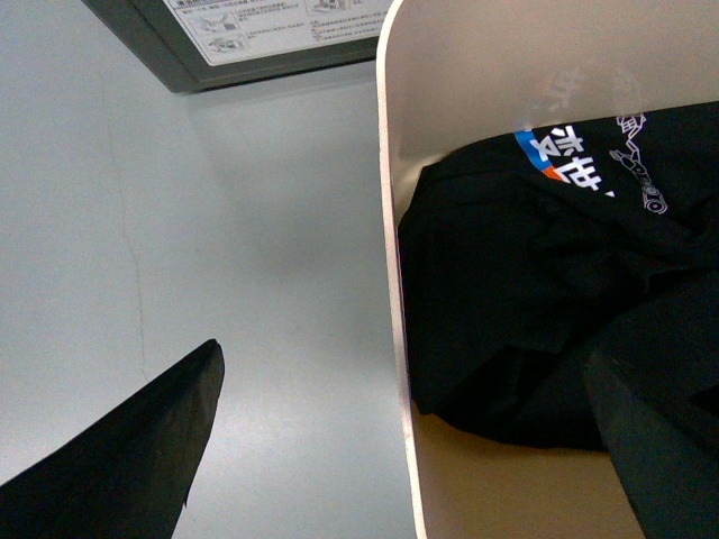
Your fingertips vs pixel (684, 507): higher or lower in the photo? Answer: higher
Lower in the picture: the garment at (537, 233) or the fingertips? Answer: the fingertips
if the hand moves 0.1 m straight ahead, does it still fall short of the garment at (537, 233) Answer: yes
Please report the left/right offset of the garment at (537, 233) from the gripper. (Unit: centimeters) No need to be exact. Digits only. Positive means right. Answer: +12
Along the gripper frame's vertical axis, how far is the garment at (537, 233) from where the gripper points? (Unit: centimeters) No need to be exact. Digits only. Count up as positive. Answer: -7
